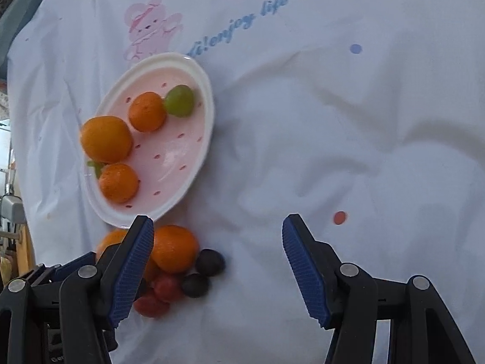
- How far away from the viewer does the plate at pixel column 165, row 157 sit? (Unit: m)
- Close to 0.272 m.
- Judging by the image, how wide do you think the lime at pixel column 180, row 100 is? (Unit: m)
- Around 0.031 m, I'd say.
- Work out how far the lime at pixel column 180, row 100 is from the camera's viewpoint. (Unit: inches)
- Estimated at 9.9 in.
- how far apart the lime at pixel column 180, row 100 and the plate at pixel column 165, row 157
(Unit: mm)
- ~63 mm
